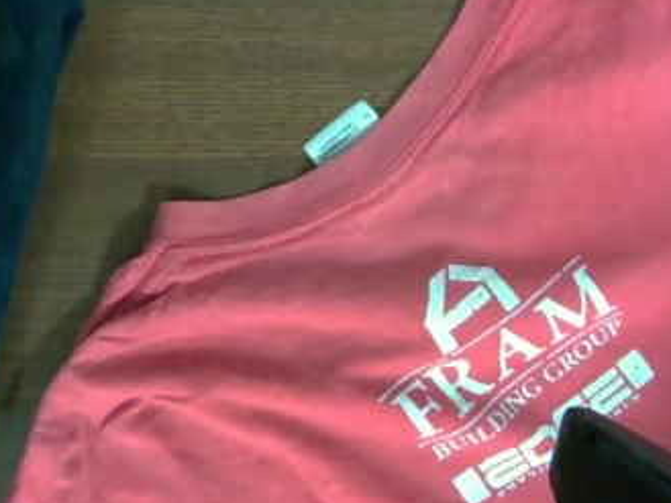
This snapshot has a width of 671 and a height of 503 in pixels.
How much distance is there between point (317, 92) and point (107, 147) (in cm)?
9.3

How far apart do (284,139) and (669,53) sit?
173mm

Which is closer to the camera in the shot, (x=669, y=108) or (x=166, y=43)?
(x=166, y=43)

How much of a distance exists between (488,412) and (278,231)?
0.12m

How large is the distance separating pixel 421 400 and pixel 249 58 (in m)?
0.16

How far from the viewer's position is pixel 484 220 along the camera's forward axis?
0.30 m

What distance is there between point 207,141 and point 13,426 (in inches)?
5.77

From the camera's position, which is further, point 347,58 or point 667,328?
point 667,328

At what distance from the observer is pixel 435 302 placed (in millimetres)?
291

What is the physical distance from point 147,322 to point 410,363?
4.38 inches

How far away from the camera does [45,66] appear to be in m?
0.23

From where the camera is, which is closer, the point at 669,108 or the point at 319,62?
the point at 319,62

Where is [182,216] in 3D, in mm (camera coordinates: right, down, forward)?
(-65, -15, 273)

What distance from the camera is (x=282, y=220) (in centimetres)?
28.2

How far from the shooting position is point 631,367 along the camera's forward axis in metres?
0.31

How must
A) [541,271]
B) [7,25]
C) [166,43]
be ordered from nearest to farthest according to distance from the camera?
[7,25], [166,43], [541,271]

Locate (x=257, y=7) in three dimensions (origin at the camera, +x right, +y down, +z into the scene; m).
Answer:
(-0.034, -0.106, 0.279)

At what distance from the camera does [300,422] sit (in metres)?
0.28

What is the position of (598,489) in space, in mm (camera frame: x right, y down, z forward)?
(33, 30, 92)

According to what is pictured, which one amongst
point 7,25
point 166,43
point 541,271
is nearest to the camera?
point 7,25

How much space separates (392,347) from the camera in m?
0.29

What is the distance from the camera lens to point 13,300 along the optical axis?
26.6 centimetres

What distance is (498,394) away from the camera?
29.7 centimetres
